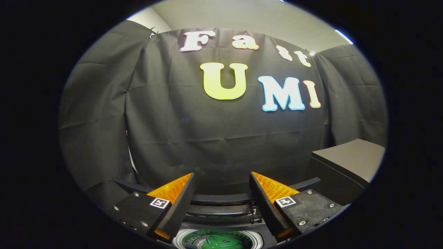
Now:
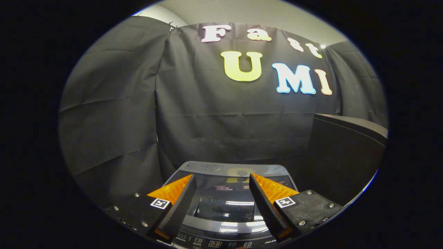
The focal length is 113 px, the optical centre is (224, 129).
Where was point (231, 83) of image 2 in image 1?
[210, 102]
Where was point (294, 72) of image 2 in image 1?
[282, 86]
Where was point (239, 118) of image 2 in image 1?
[220, 143]
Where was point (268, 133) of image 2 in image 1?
[253, 156]
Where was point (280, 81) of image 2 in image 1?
[266, 98]
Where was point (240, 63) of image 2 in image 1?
[222, 78]
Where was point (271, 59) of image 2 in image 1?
[257, 71]
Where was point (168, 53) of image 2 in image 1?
[141, 66]
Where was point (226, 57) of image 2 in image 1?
[206, 70]
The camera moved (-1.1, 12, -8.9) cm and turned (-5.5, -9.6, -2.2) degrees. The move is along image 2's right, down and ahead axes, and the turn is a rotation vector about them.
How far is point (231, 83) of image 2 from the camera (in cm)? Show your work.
Match in image 1: (210, 102)
Lens distortion: too large to triangulate
Depth by eye ≈ 74.2 cm
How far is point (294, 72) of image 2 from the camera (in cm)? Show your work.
Match in image 1: (282, 86)
Lens distortion: too large to triangulate
Depth by eye ≈ 68.7 cm
